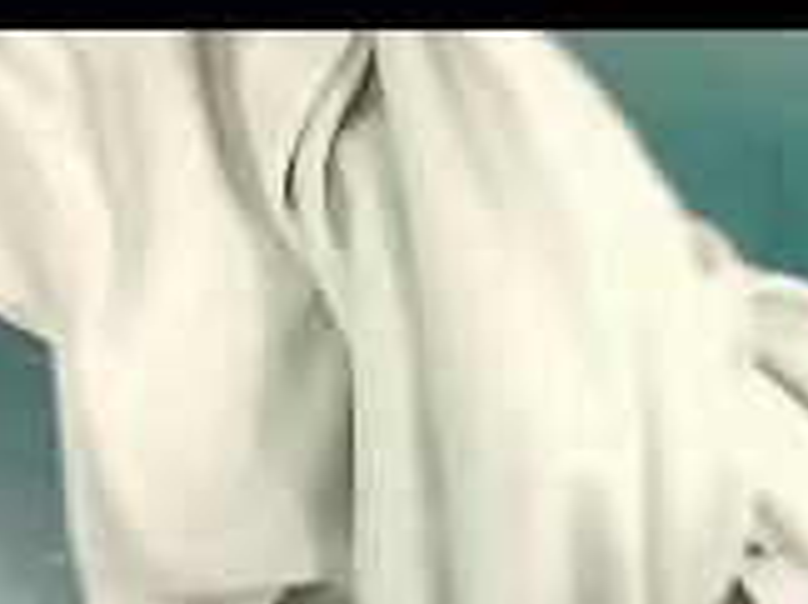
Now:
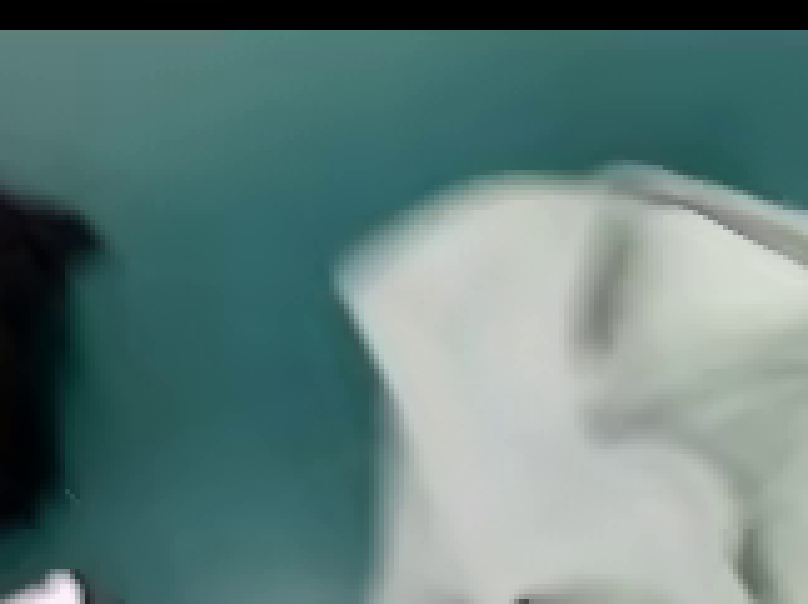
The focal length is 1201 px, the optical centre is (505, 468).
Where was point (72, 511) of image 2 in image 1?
out of view
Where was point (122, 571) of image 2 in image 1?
out of view
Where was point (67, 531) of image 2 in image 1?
out of view
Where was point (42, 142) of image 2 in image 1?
out of view
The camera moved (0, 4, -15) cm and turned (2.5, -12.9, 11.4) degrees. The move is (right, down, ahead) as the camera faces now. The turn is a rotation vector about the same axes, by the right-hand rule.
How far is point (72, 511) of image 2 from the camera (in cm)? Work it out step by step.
Match in image 1: out of view, so can't triangulate
Depth ≈ 46.9 cm
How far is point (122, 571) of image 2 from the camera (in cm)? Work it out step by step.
Match in image 1: out of view, so can't triangulate
Depth ≈ 46.1 cm
